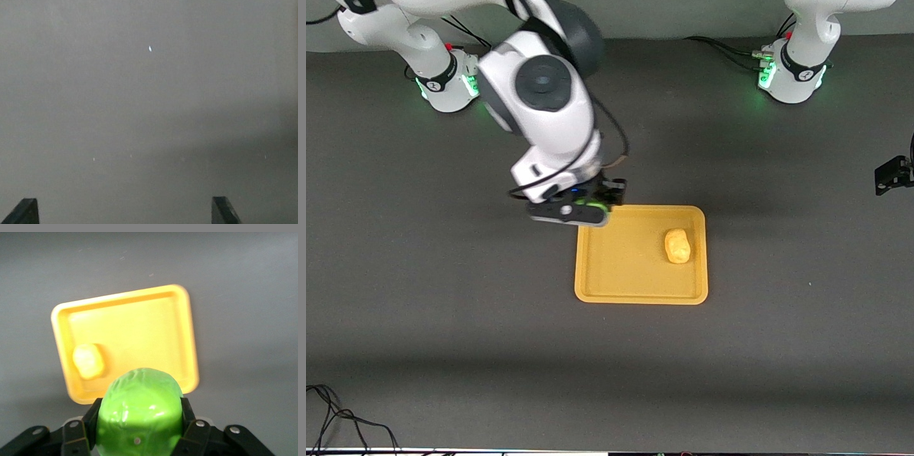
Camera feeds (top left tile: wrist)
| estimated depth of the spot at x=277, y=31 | 0.494 m |
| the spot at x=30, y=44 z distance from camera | 0.502 m |
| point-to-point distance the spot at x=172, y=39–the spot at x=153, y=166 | 0.229 m |
